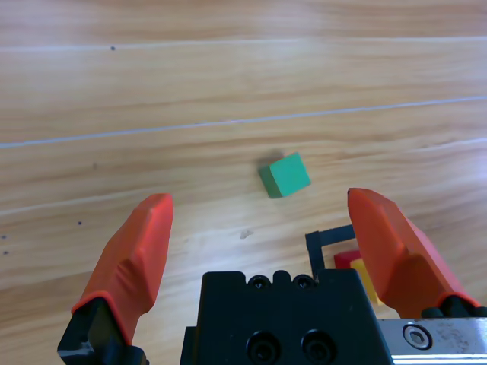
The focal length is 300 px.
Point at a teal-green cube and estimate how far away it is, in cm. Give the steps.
Pixel: (284, 176)
Edges: (265, 185), (305, 167)
Size in the image = √((305 − 265)² + (185 − 167)²) = 44 px
True size ≈ 5.2 cm
Depth = focal length × true size / size in the image = 300 × 5.2 / 44 = 35.5 cm
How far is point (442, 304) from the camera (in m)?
0.082
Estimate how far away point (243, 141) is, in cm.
36.7
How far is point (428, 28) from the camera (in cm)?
45.3
